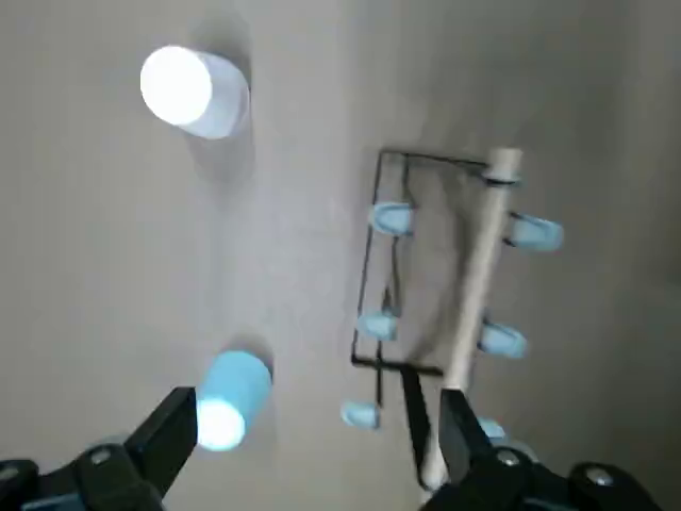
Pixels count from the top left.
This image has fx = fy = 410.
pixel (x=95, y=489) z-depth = 0.084 meters
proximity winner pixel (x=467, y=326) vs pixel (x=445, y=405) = Pixel (x=445, y=405)
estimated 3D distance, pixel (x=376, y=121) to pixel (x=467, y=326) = 0.220 meters
